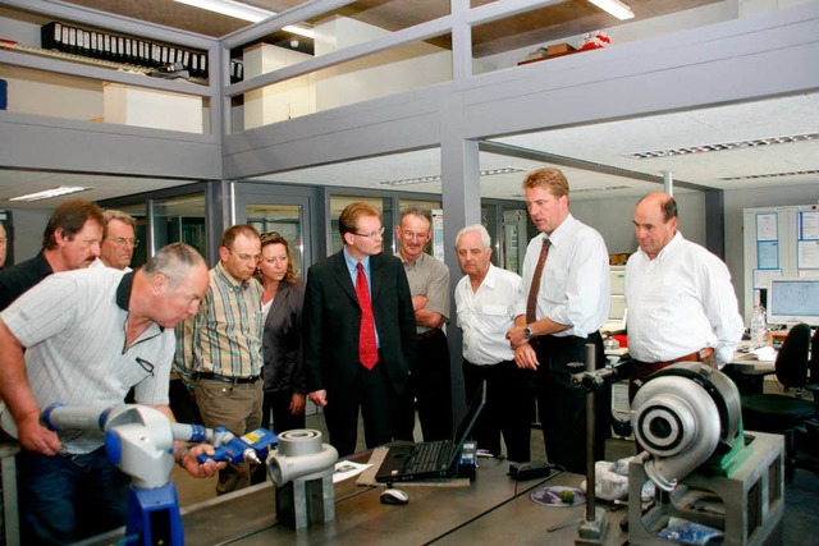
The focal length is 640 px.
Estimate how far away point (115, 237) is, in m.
3.465
